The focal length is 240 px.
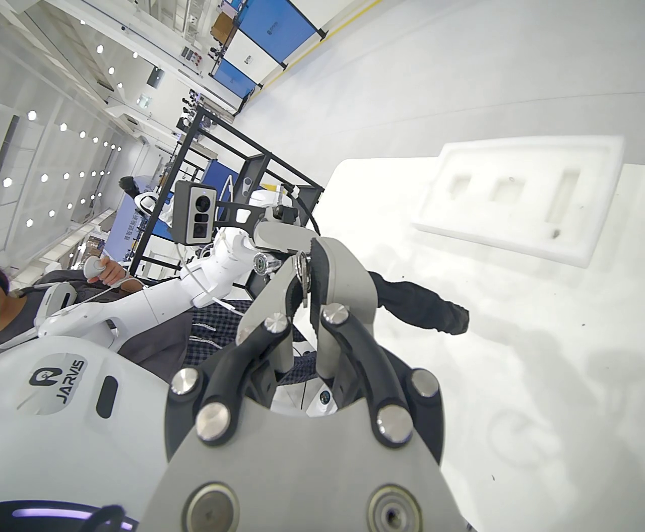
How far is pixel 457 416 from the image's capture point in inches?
15.13

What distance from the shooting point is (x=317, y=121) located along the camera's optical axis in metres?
2.76

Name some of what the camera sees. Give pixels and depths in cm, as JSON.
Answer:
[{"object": "keyhole", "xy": [261, 262], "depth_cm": 26.6}]

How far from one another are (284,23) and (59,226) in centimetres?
651.7

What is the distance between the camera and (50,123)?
13.738ft

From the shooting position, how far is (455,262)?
473 millimetres

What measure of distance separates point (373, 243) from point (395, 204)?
0.12 metres

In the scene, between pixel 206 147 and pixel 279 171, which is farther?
pixel 206 147

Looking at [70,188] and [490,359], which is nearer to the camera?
[490,359]

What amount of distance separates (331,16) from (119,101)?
543.4 cm

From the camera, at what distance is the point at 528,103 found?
3.398 ft

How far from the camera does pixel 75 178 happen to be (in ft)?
17.69

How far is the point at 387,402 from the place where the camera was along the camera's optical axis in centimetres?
6.0

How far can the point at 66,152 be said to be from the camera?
4.91m

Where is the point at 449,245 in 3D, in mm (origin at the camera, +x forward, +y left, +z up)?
(495, -289, 20)

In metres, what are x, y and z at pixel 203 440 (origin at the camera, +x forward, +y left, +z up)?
(0.050, 0.023, -0.040)

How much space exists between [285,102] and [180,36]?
289.6 centimetres

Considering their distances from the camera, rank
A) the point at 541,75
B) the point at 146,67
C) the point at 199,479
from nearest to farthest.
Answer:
the point at 199,479, the point at 541,75, the point at 146,67
